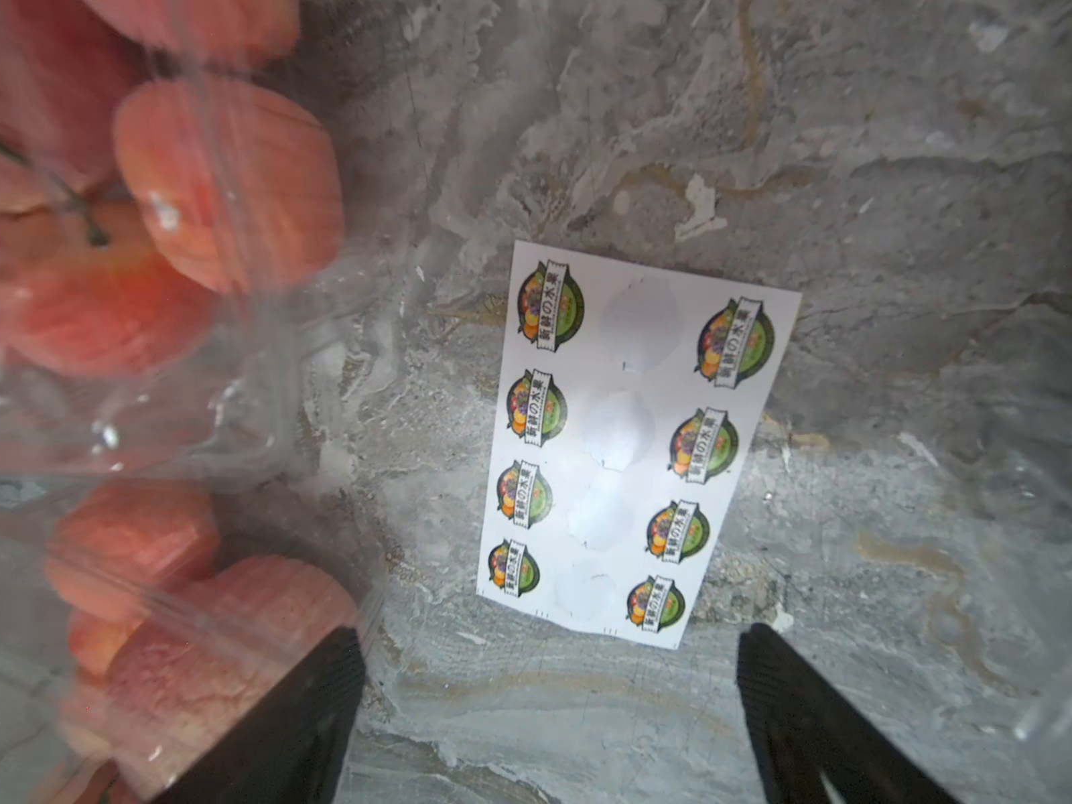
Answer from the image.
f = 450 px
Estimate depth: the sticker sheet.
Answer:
The photo places the sticker sheet at a depth of 13.5 cm.
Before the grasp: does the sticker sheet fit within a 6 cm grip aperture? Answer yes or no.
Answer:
No
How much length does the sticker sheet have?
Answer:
Lengthwise, the sticker sheet comes in at around 12.0 cm.
